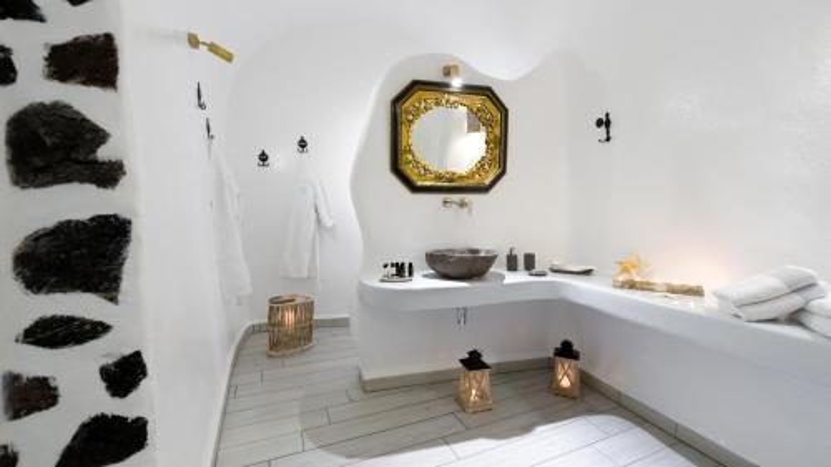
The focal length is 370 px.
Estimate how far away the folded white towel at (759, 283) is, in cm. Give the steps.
Edges: (718, 299), (813, 271)
Real size ≈ 33.8 cm
Size in the image = √((813 - 718)² + (299 - 271)²) = 99 px
Distance = focal length · real size / size in the image = 370 · 33.8 / 99 = 126.3 cm
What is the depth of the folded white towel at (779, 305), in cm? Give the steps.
Edges: (721, 308), (826, 292)
Real size ≈ 35.5 cm
Size in the image = √((826 - 721)² + (308 - 292)²) = 106 px
Distance = focal length · real size / size in the image = 370 · 35.5 / 106 = 123.9 cm
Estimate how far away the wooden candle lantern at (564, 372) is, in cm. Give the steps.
Edges: (566, 338), (566, 397)
Real size ≈ 35.1 cm
Size in the image = 397 - 338 = 59 px
Distance = focal length · real size / size in the image = 370 · 35.1 / 59 = 220.1 cm
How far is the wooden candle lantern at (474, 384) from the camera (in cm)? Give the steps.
Edges: (472, 349), (476, 412)
Real size ≈ 35.5 cm
Size in the image = √((476 - 472)² + (412 - 349)²) = 63 px
Distance = focal length · real size / size in the image = 370 · 35.5 / 63 = 208.5 cm
